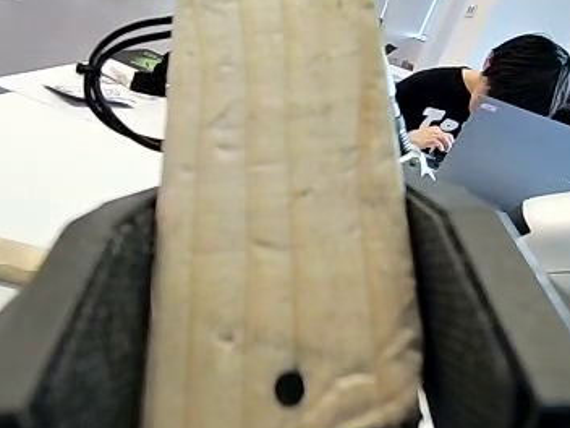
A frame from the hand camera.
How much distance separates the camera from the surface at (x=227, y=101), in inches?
around 3.3 inches

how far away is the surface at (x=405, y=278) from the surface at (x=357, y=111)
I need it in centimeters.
around 2.9 centimeters

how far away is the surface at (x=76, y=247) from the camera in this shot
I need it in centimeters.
around 7.0 centimeters

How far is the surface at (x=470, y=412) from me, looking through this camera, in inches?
around 2.6 inches

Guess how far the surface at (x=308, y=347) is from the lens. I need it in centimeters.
around 7.3 centimeters

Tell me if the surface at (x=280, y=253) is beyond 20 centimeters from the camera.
no

